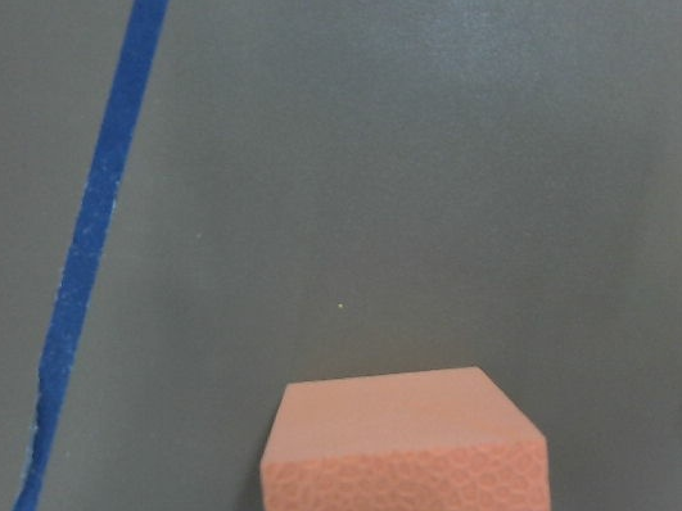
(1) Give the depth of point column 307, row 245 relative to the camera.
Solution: 18.1 centimetres
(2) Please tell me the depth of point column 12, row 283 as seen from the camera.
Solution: 17.7 centimetres
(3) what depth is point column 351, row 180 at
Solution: 18.0 centimetres
